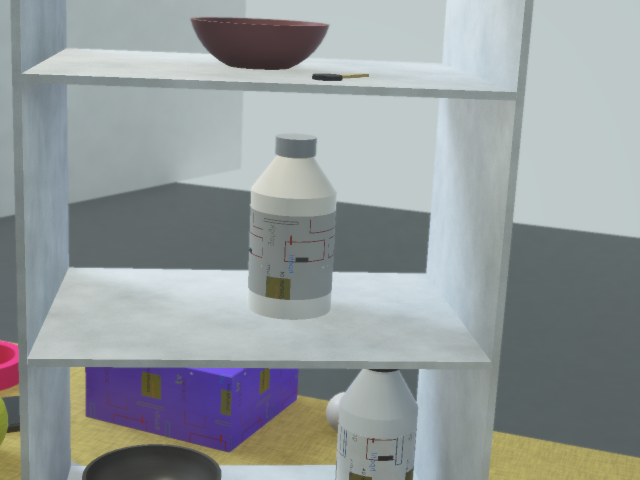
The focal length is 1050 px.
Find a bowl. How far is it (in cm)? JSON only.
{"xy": [259, 41], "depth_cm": 69.5}
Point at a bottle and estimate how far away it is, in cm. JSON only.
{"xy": [377, 428], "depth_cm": 78.5}
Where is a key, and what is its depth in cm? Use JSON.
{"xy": [337, 77], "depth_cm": 66.7}
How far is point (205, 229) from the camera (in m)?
4.741
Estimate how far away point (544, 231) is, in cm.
502.8
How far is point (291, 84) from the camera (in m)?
0.639
